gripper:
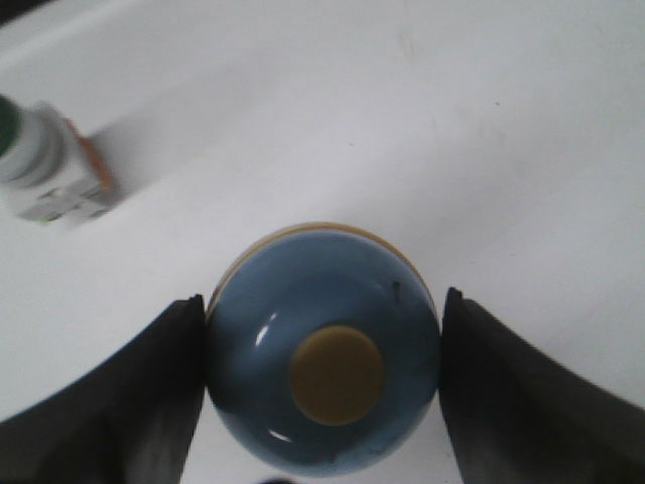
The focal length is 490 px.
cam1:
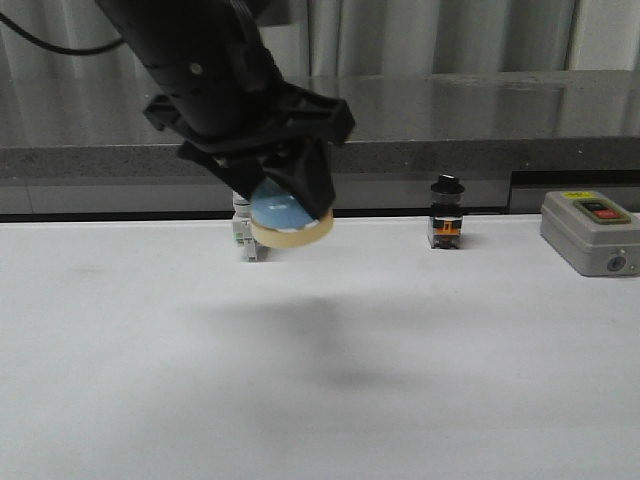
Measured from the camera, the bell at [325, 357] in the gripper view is 9.9 cm away.
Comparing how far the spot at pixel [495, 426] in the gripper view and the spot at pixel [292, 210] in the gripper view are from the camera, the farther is the spot at pixel [292, 210] in the gripper view.
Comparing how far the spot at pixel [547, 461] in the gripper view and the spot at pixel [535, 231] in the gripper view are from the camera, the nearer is the spot at pixel [547, 461] in the gripper view.
